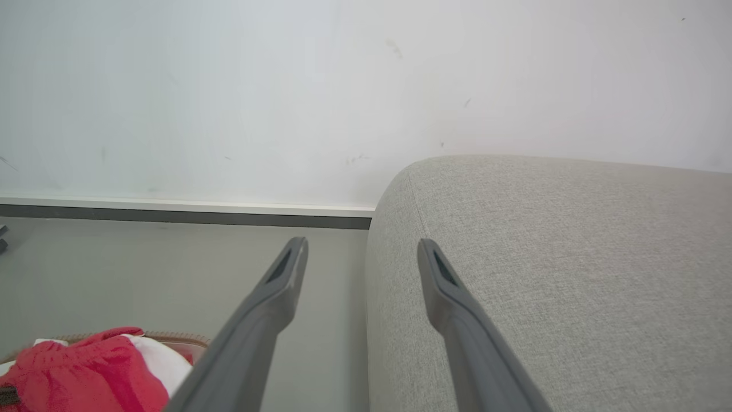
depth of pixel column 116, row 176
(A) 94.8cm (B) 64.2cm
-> (B)
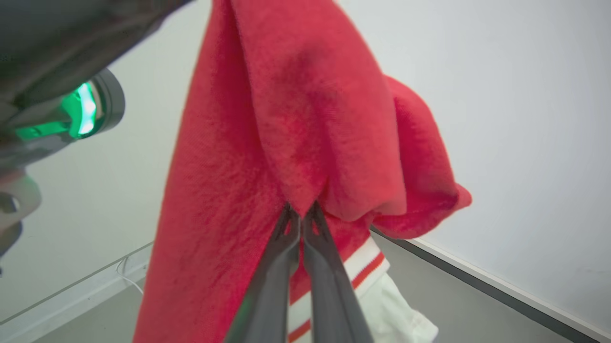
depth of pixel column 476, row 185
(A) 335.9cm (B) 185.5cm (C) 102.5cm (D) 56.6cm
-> (D)
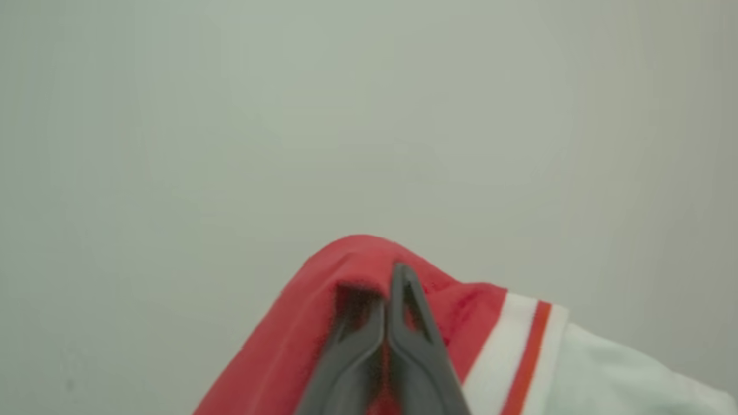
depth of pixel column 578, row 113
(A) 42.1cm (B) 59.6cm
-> (B)
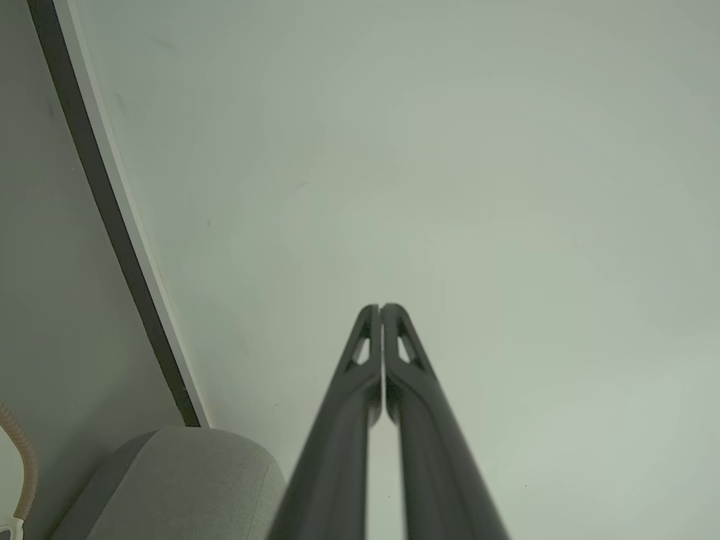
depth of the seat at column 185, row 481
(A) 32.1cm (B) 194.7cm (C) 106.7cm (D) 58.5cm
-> (D)
